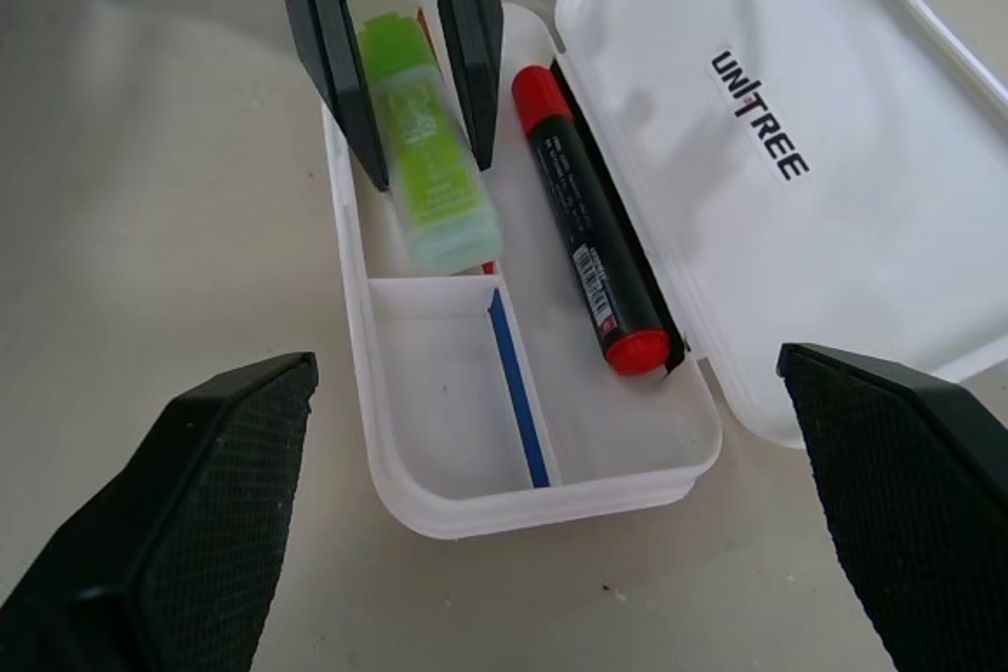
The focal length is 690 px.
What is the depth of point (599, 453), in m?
0.190
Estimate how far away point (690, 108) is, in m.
0.218
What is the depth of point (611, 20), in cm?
24.5
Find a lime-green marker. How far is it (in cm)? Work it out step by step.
Pixel: (446, 213)
Endpoints: (384, 156), (462, 130)
Apparent span = √((462 - 384)² + (156 - 130)²) = 82 px
Actual span ≈ 2.4 cm
Depth = focal length · actual span / apparent span = 690 · 2.4 / 82 = 20.2 cm
